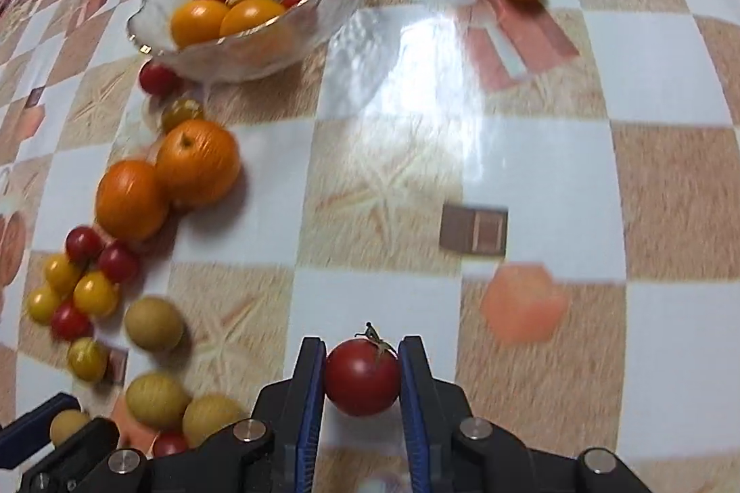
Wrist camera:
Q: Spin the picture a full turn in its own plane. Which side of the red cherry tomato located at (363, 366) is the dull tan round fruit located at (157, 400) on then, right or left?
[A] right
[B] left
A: [B]
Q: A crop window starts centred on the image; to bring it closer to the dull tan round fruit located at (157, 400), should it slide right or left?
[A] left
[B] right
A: [A]
